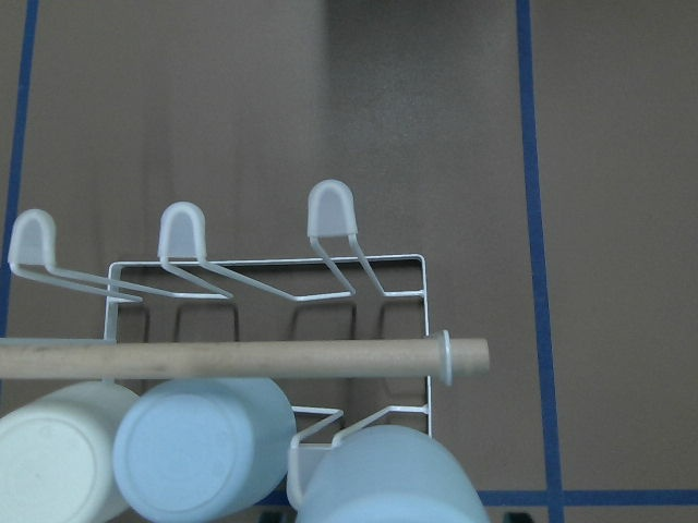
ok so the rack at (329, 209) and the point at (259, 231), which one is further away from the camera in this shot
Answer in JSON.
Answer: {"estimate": "point at (259, 231)"}
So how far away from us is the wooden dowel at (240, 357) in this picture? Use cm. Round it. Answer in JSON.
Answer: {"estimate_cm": 19}
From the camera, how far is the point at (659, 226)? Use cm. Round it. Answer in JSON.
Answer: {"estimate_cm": 35}
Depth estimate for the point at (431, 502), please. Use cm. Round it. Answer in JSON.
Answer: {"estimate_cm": 13}
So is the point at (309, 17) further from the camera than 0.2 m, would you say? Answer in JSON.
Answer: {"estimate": true}
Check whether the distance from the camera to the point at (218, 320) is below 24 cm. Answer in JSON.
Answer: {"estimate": false}
